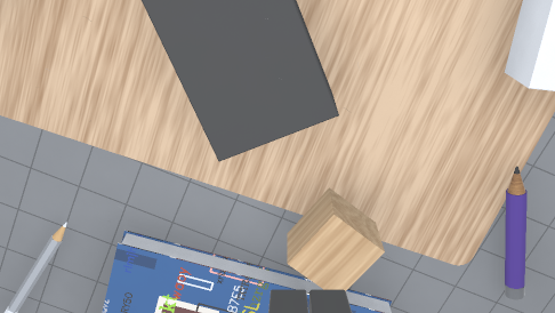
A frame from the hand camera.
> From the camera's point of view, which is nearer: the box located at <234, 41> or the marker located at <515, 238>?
The box
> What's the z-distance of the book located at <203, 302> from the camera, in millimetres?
415 millimetres
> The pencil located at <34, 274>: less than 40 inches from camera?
Yes
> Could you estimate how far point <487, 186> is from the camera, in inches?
16 inches
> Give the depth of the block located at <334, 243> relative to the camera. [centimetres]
37 centimetres
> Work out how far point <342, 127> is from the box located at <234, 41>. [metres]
0.11 metres
